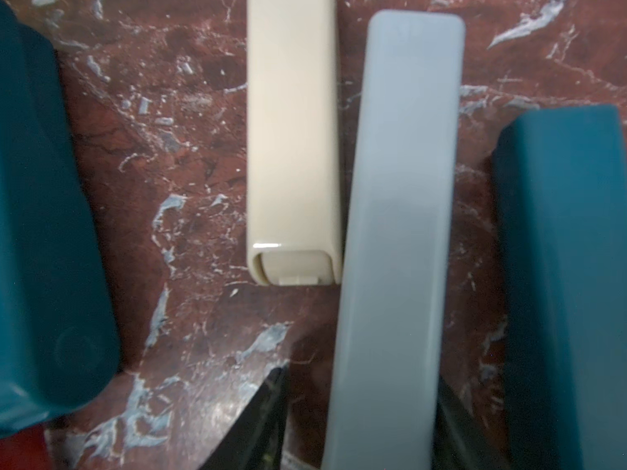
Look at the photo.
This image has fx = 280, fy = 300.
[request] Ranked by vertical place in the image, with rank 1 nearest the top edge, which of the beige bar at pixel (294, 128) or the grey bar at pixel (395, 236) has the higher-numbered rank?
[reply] the grey bar
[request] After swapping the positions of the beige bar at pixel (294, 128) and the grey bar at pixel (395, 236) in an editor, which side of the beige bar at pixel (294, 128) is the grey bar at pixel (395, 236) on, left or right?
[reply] left
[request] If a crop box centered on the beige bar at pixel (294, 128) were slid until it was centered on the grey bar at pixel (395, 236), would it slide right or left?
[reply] right
